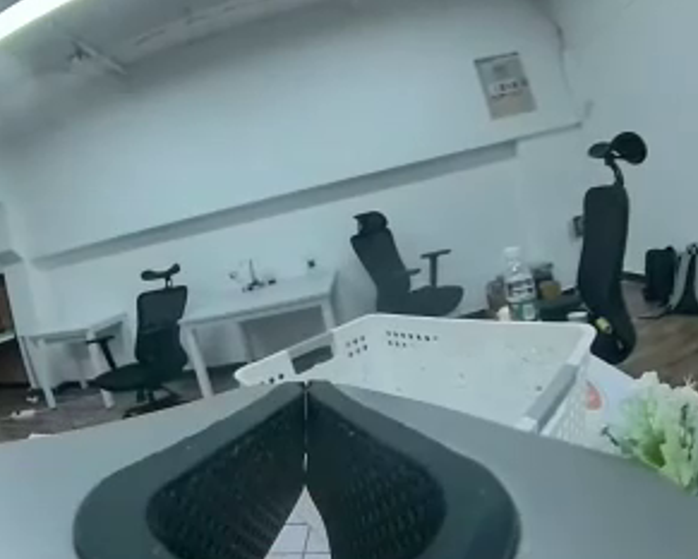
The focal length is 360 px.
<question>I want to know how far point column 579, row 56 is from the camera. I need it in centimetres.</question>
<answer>252.2</answer>
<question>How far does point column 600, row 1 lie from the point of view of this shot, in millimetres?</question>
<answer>2006</answer>
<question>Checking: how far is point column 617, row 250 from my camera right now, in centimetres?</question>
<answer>120.3</answer>
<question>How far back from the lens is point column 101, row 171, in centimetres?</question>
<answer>279.7</answer>
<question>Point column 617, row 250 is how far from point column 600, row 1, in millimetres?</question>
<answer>2317</answer>
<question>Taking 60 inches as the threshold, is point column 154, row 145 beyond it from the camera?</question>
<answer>Yes.</answer>
